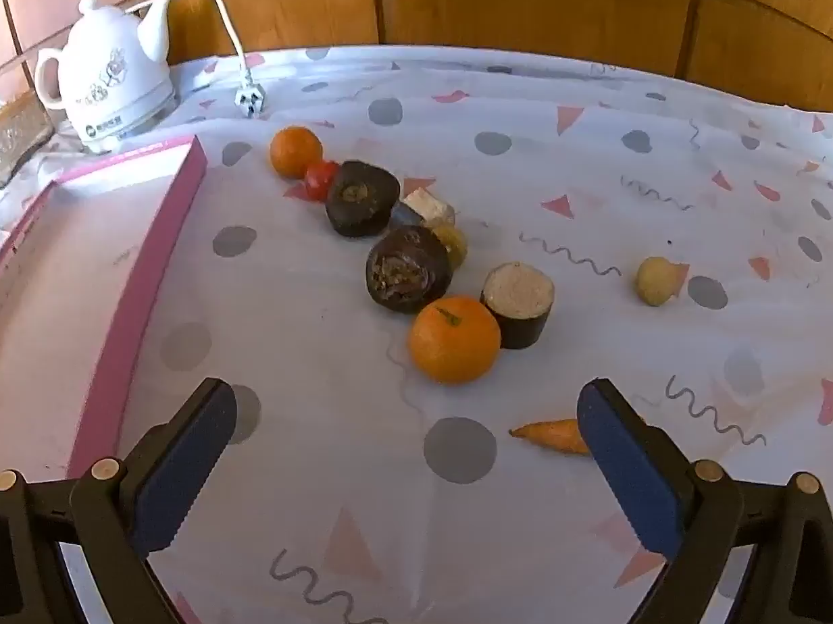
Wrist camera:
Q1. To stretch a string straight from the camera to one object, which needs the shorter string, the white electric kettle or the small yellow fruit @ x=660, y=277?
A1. the small yellow fruit

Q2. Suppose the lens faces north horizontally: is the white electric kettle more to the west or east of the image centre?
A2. west

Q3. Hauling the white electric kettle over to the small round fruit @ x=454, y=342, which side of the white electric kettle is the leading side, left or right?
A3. right

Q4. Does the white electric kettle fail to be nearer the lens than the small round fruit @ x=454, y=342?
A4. yes

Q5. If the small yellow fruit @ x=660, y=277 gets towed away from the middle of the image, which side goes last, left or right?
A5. left

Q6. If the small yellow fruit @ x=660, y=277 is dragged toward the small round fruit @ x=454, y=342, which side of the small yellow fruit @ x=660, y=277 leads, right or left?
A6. left

